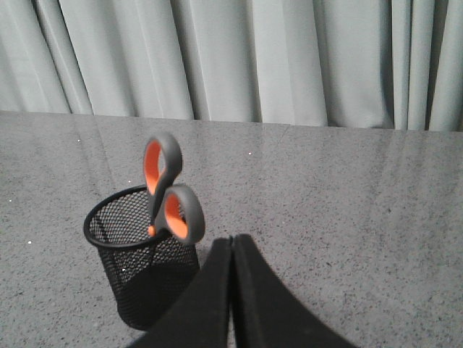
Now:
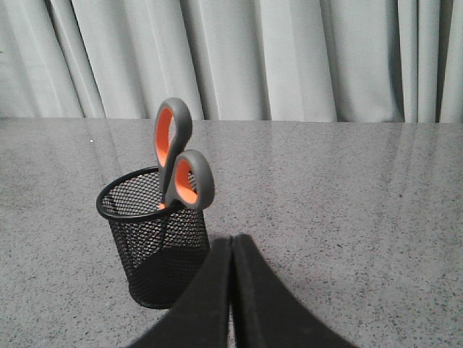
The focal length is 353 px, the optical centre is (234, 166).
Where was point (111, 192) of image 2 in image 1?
[98, 213]
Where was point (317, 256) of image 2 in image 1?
[307, 275]
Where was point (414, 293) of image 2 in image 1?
[401, 317]
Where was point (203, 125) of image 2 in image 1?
[193, 125]
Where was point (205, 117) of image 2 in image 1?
[195, 117]
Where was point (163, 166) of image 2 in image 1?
[152, 194]
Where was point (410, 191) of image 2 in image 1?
[399, 206]
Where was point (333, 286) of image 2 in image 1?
[322, 308]
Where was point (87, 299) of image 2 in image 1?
[75, 318]
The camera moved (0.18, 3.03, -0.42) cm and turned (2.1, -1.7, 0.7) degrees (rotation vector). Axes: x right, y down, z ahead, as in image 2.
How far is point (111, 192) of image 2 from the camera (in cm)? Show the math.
Same point in image 1: (98, 213)
Lens distortion: small
Corrected for the turn = (98, 213) rotated by (-2.1, 1.7, -0.7) degrees = (110, 227)
Disparity in y = 227 - 192 = 35 px
Pixels from centre = 227 - 166 = 61 px
Depth = (focal length * move down - pixels from centre * move ahead) / disparity = (353 * 3.03 - 61 * (-0.42)) / 35 = (1069.59 - (-25.62)) / 35 = 1095.21 / 35 = 31.3 cm
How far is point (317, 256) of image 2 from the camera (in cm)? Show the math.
Same point in image 1: (307, 275)
Lens distortion: small
Corrected for the turn = (307, 275) rotated by (-2.1, 1.7, -0.7) degrees = (320, 289)
Disparity in y = 289 - 256 = 33 px
Pixels from centre = 289 - 166 = 123 px
Depth = (focal length * move down - pixels from centre * move ahead) / disparity = (353 * 3.03 - 123 * (-0.42)) / 33 = (1069.59 - (-51.66)) / 33 = 1121.25 / 33 = 34.0 cm
